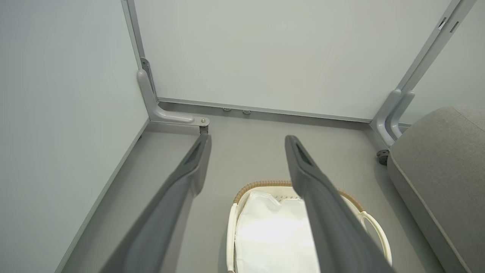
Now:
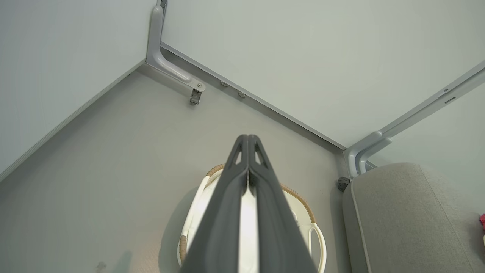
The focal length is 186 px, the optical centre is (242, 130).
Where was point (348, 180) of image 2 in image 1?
[387, 151]
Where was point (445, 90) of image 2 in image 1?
[444, 19]
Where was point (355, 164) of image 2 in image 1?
[388, 131]
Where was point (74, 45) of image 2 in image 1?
[82, 134]
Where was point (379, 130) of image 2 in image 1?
[396, 88]
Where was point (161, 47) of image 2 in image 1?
[159, 101]
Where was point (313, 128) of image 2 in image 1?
[327, 114]
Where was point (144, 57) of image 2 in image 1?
[147, 116]
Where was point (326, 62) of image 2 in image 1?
[309, 49]
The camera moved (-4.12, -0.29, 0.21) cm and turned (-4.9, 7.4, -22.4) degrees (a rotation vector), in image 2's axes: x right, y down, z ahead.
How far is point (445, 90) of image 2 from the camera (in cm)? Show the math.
Same point in image 1: (444, 19)
Lens distortion: too large to triangulate
Depth ≈ 60.8 cm
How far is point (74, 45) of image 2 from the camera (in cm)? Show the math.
Same point in image 1: (82, 134)
Lens distortion: too large to triangulate
Depth ≈ 30.7 cm
